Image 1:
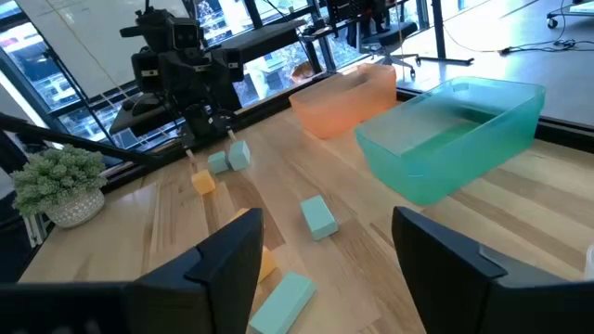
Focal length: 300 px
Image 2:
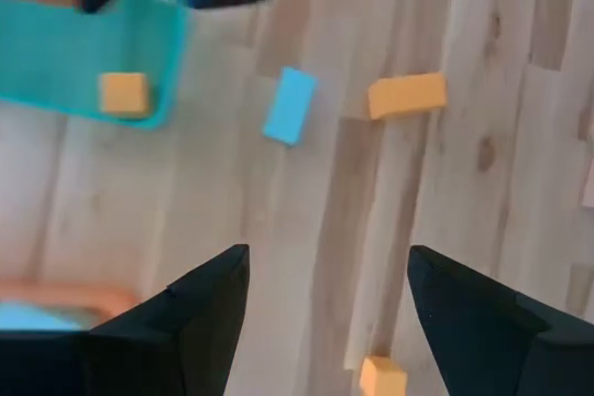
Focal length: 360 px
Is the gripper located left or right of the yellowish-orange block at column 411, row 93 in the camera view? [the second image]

left

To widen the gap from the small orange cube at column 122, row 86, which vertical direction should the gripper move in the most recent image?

down

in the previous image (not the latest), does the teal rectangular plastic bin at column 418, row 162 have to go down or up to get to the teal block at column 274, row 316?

down

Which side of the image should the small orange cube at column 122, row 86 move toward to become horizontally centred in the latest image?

right

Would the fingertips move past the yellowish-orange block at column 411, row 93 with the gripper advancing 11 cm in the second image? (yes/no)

no

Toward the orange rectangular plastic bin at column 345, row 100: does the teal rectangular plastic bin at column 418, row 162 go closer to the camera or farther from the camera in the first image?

farther

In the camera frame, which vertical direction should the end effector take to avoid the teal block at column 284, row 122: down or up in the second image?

down

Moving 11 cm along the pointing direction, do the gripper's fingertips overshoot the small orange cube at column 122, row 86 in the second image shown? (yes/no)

no

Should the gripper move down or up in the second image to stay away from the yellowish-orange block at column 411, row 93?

down

